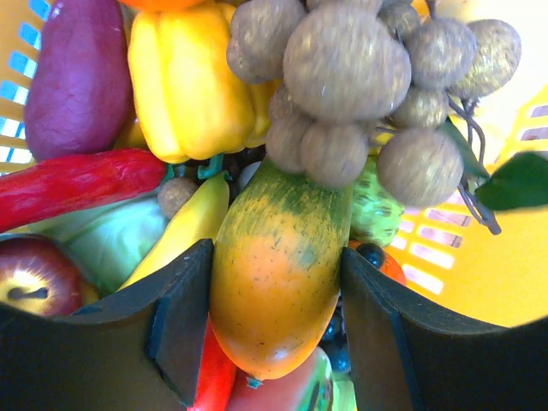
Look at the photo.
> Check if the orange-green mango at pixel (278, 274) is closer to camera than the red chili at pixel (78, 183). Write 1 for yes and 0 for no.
1
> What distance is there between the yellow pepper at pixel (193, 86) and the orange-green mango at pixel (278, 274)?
10 centimeters
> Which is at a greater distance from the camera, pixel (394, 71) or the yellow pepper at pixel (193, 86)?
the yellow pepper at pixel (193, 86)
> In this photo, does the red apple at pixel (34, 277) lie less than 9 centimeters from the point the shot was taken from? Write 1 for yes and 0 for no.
0
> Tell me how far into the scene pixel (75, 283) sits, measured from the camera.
16 centimeters
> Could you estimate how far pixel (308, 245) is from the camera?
12 centimeters
